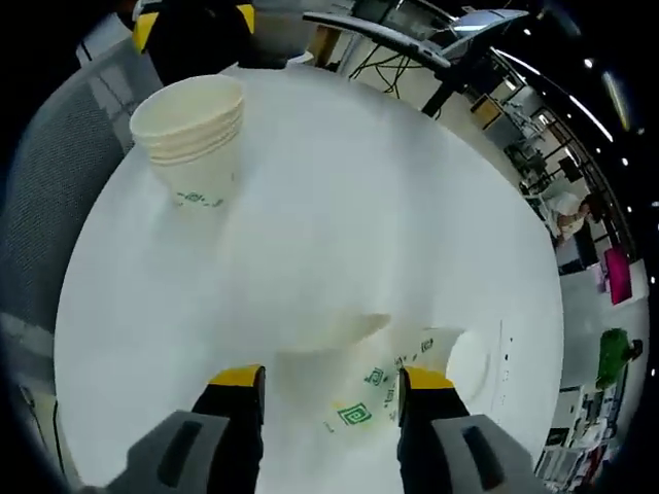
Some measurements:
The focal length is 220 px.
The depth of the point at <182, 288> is 5.7 inches.
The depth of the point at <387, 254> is 8.6 inches.
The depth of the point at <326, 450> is 5.5 inches.
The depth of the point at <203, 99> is 2.7 inches.
